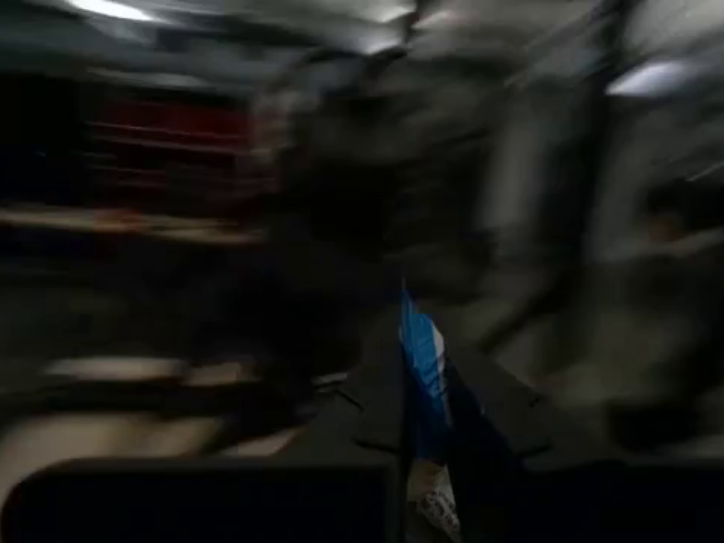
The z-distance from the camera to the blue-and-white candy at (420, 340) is 0.099 m.
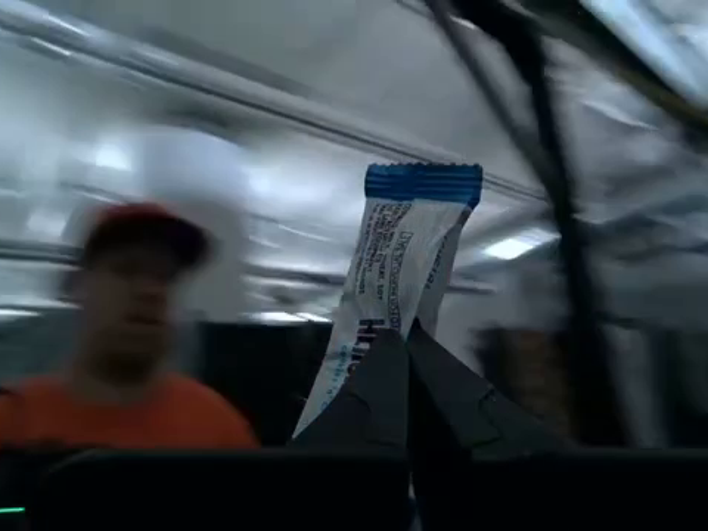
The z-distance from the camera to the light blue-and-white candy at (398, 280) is 0.119 m.
